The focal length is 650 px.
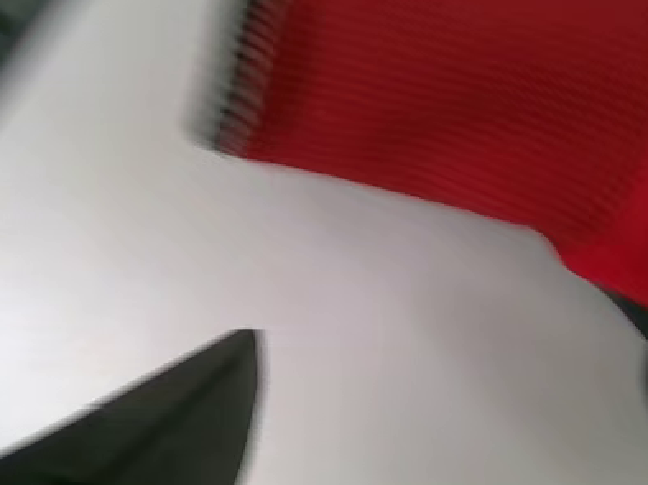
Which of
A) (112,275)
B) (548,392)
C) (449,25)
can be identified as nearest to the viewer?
(449,25)

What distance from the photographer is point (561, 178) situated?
110 millimetres

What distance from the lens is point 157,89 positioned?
186 millimetres

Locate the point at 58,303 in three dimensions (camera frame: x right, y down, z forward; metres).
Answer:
(-0.074, 0.017, 0.188)

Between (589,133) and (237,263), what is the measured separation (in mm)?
94

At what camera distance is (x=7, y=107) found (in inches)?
8.19

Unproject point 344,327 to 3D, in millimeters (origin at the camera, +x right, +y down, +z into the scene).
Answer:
(5, 21, 156)

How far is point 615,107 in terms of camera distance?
0.348 ft

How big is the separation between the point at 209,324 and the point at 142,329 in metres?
0.020

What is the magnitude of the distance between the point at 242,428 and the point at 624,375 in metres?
0.084

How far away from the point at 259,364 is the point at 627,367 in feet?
0.263

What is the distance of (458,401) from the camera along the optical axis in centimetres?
14.3

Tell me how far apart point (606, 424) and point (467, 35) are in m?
0.086

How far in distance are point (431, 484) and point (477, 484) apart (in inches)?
0.41

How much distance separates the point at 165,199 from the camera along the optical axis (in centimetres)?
17.8

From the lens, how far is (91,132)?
0.627ft

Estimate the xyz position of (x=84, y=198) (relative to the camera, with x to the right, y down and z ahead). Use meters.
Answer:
(-0.067, -0.012, 0.189)

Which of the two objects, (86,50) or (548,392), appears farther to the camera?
(86,50)

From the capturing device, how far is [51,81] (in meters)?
0.202

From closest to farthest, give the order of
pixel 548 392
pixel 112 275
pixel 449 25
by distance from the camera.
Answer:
pixel 449 25 < pixel 548 392 < pixel 112 275

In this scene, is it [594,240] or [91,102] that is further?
[91,102]

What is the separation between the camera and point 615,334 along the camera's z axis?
13.4 cm

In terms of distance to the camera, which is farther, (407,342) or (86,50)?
(86,50)
